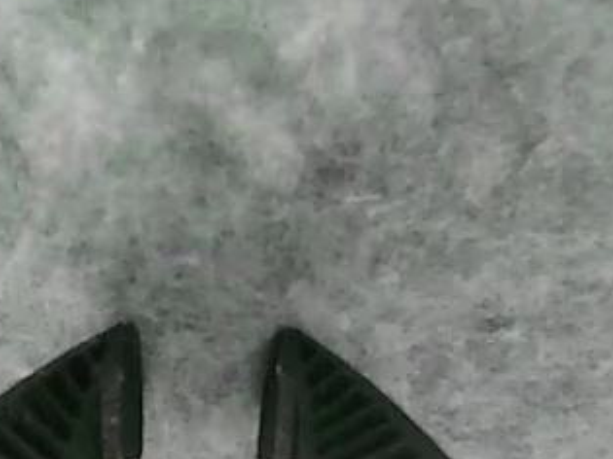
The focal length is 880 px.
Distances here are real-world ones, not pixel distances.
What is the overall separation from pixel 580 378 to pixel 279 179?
5.2 cm

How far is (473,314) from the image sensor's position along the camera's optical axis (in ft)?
0.406

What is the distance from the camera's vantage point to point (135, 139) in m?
0.110

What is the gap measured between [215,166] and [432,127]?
0.028m

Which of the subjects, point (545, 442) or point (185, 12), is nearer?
point (185, 12)

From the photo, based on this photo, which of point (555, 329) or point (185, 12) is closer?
point (185, 12)

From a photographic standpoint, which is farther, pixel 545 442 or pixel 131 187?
pixel 545 442

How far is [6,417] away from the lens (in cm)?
9.9

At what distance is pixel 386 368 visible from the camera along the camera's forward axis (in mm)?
125

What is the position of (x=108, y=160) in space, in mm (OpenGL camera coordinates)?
(-25, 9, -110)

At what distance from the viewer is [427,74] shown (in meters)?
0.111

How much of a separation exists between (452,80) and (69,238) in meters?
0.053

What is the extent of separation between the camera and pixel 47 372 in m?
0.106

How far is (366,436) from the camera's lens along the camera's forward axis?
0.105m

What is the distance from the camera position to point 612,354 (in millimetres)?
128

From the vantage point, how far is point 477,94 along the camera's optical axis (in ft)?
0.371

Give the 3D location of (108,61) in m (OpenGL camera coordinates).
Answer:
(-0.024, 0.021, -0.106)

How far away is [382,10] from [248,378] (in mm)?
53

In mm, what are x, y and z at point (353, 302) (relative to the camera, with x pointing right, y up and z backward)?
(6, -10, -121)

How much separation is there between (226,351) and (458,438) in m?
0.037

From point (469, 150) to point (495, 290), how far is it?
0.067ft
